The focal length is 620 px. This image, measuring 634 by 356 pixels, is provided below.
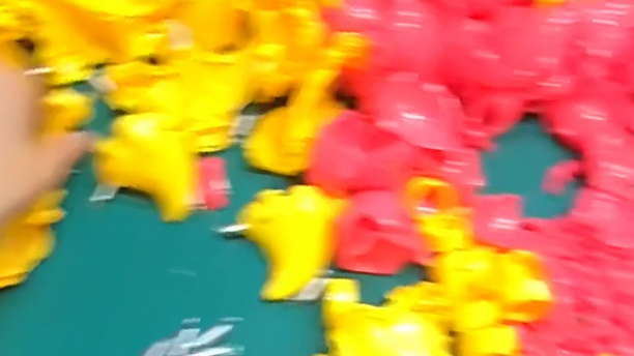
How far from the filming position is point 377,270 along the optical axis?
0.34 m

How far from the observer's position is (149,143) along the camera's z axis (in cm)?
35.1

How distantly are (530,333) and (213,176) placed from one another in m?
0.20

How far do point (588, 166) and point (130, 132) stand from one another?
270mm

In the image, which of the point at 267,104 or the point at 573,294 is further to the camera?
the point at 267,104

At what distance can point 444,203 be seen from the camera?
1.186 ft

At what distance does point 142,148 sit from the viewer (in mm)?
351

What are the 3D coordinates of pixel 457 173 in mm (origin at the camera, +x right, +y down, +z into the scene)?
(84, -3, 374)

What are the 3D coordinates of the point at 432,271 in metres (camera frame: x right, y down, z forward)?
(0.062, 0.051, 0.335)

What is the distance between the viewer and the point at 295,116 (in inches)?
14.19

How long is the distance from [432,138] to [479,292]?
88mm

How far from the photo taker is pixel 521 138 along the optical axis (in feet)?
1.37

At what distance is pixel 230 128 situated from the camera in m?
0.38

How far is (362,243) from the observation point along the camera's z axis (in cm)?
32.8

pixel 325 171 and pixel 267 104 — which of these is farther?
pixel 267 104

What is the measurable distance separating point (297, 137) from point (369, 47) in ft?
0.22

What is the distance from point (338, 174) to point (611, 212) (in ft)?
0.53

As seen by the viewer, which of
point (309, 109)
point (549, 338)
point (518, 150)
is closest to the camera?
point (549, 338)

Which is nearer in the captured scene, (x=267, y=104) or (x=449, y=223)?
(x=449, y=223)

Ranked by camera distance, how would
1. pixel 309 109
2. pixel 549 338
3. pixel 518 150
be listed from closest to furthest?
pixel 549 338 < pixel 309 109 < pixel 518 150

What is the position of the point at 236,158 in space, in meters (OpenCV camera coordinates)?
(-0.049, -0.012, 0.377)

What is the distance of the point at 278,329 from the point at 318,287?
3.1 centimetres

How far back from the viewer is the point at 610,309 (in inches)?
13.20
